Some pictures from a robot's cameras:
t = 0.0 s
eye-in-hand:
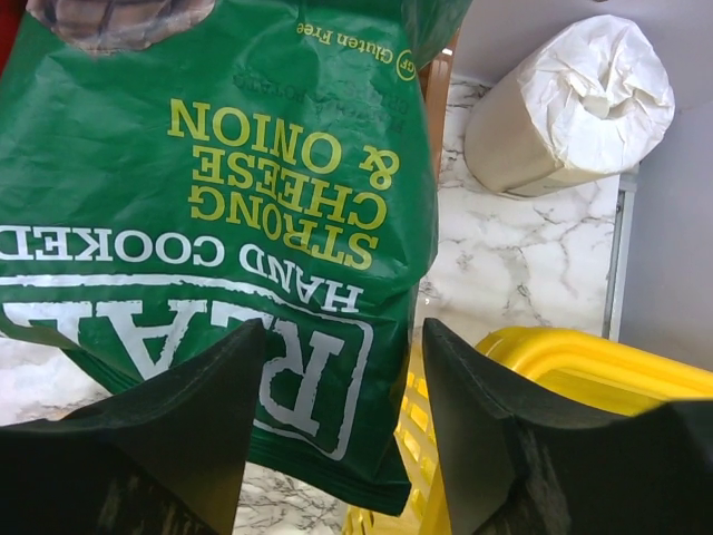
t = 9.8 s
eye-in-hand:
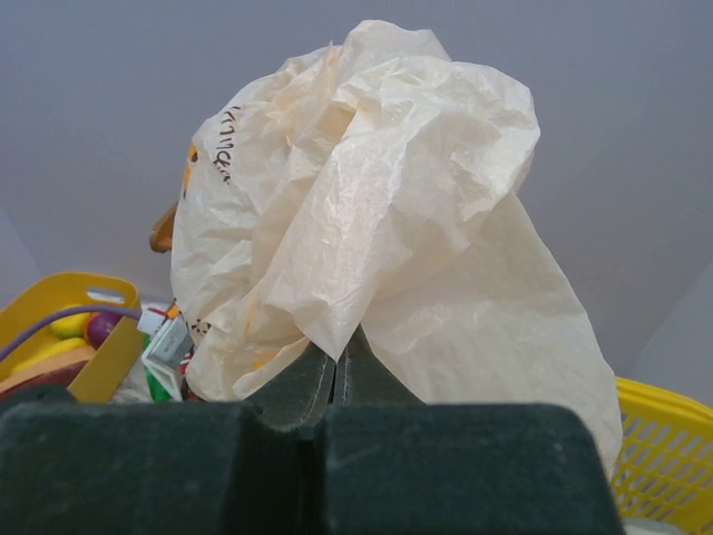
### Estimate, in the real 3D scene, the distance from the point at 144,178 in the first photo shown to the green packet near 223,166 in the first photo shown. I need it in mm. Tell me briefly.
Straight line: 25 millimeters.

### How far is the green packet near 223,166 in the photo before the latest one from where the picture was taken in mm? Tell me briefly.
About 135 millimeters from the camera.

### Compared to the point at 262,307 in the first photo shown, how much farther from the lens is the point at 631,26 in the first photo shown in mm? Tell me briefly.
Depth difference is 127 millimeters.

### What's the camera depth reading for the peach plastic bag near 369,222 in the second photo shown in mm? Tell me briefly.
114 millimeters from the camera.

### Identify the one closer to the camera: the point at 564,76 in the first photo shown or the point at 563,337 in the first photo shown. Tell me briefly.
Should be the point at 563,337 in the first photo shown.

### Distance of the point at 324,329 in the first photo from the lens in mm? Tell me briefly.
I'd say 145 millimeters.

